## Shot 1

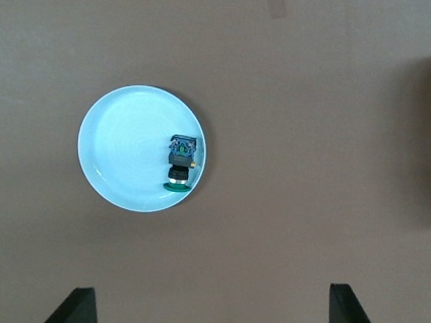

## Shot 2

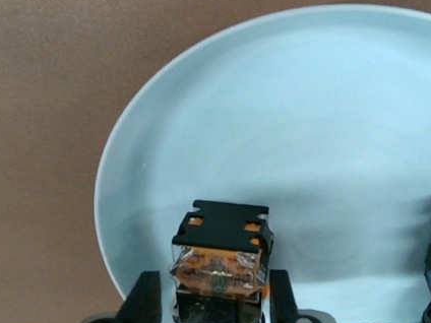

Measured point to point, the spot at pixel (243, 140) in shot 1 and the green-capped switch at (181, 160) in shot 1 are 9 centimeters apart.
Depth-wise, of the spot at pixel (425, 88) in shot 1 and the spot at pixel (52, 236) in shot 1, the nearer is the spot at pixel (425, 88) in shot 1.
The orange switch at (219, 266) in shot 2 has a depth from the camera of 14 centimeters.
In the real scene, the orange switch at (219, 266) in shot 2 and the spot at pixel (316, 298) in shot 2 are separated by 6 centimeters, point to point.
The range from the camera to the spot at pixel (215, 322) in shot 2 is 15 centimeters.
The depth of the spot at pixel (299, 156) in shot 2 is 15 centimeters.
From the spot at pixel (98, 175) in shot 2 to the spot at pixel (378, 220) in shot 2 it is 11 centimeters.
